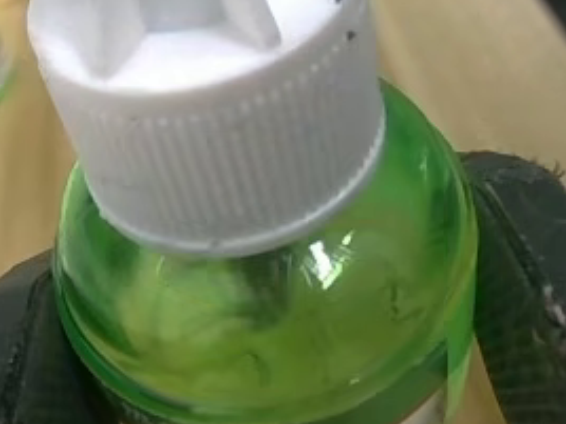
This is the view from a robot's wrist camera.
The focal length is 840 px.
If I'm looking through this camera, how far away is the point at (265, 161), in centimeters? Estimated at 6.2 cm.
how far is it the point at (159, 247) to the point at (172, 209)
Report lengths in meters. About 0.005 m.
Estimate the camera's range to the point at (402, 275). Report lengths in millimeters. That's 75 mm.
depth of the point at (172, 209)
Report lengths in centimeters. 6.6 cm.
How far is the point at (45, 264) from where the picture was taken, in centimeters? Around 8.7 cm.
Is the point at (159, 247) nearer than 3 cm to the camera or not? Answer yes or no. No
